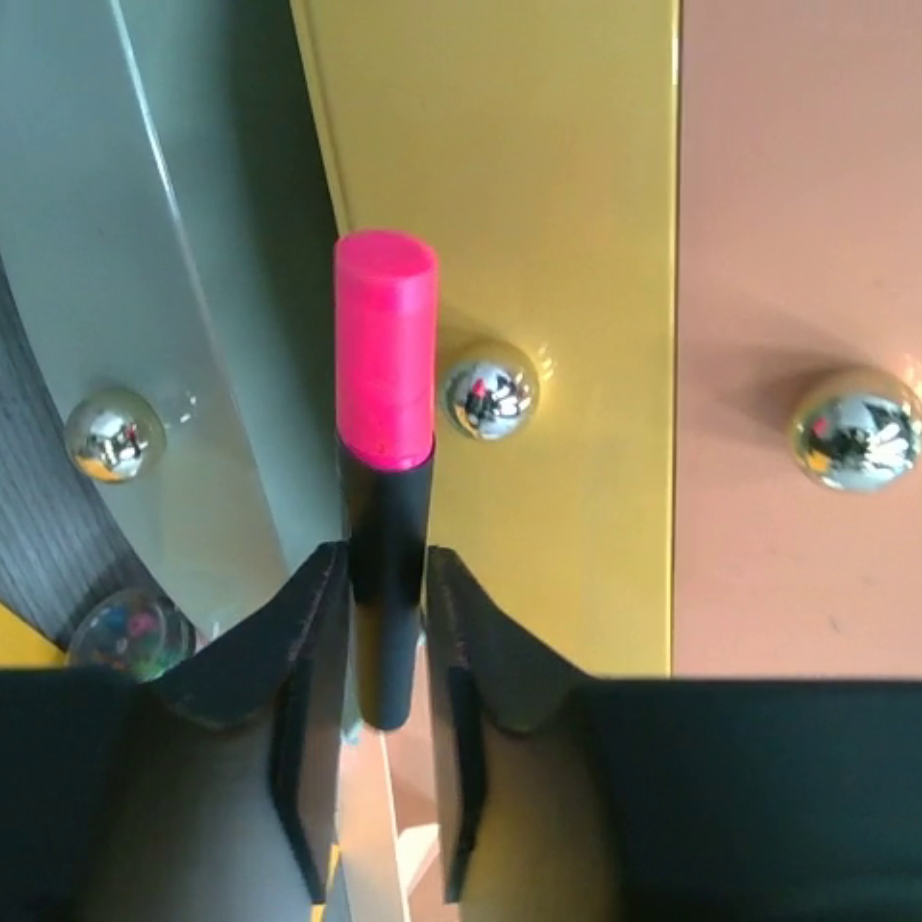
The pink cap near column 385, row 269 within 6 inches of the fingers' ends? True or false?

true

